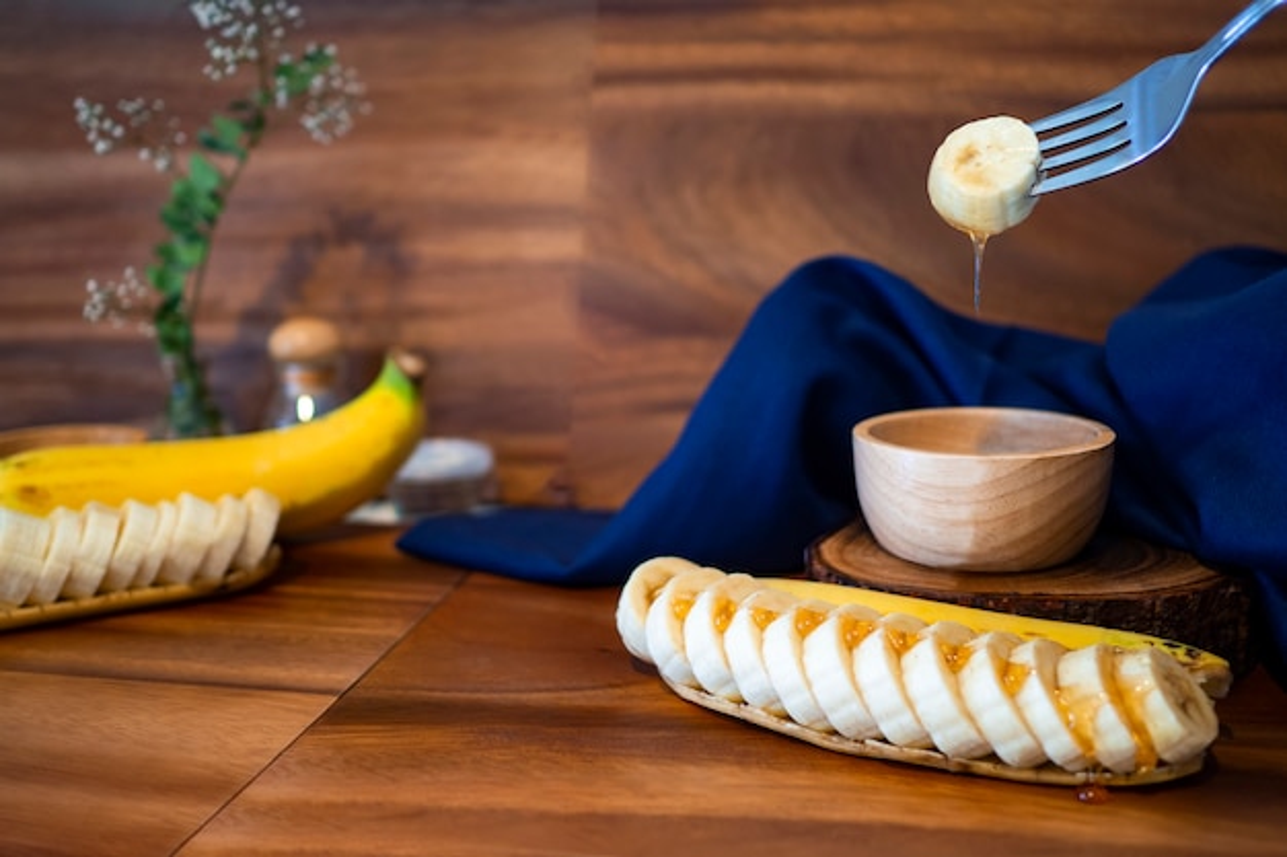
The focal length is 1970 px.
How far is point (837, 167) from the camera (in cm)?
80.5
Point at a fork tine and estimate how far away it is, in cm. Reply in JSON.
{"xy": [1088, 171], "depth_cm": 56.8}
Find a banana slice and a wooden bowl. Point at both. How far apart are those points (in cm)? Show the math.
Banana slice: at (998, 699), depth ~ 52.4 cm
Wooden bowl: at (983, 486), depth ~ 59.2 cm
Offset across the image ~ 5.5 cm
Depth offset = 59.2 - 52.4 = 6.8 cm
Straight-line distance = sqrt(offset across the image**2 + depth offset**2) = sqrt(5.5**2 + 6.8**2) = 8.7 cm
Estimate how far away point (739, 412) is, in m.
0.69
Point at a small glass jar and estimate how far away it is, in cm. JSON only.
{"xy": [303, 370], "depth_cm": 79.4}
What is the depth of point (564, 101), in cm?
83.0
